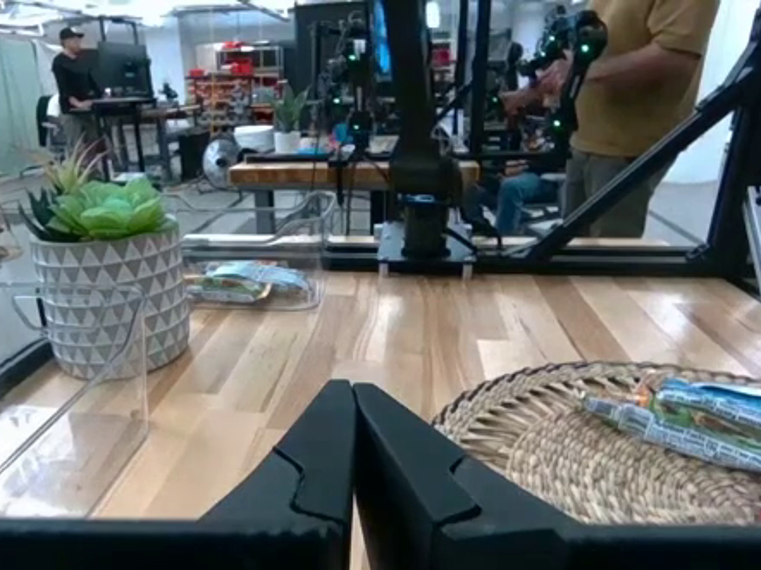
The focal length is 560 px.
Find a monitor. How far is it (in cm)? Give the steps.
Position in the image: (123, 74)
Endpoints: (124, 43), (124, 95)
Size in pixels = 95 - 43 = 52 px
True size ≈ 43.7 cm
Distance from the camera = focal length · true size / size in pixels = 560 · 43.7 / 52 = 470.6 cm
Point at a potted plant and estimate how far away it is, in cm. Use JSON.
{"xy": [107, 240], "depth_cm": 46.9}
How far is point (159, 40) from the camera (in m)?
4.873
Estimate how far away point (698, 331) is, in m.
0.551
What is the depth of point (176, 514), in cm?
34.2
